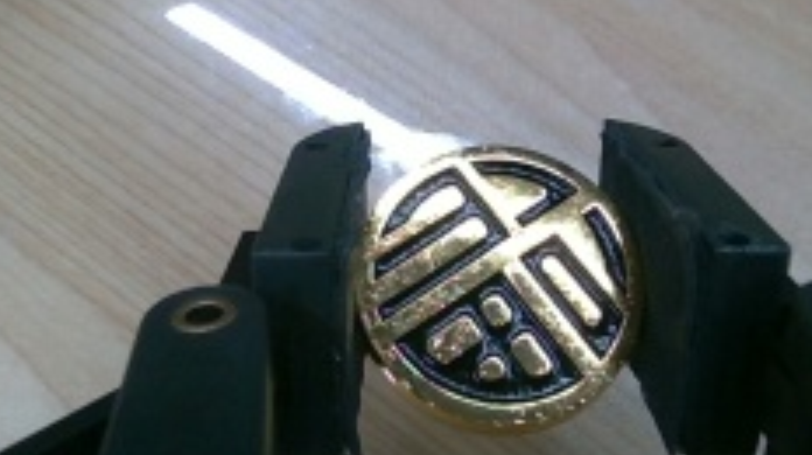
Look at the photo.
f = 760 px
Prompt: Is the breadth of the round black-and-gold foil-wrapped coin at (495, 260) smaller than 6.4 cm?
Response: yep

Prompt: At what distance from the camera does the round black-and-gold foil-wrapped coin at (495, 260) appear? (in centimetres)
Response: 7.4

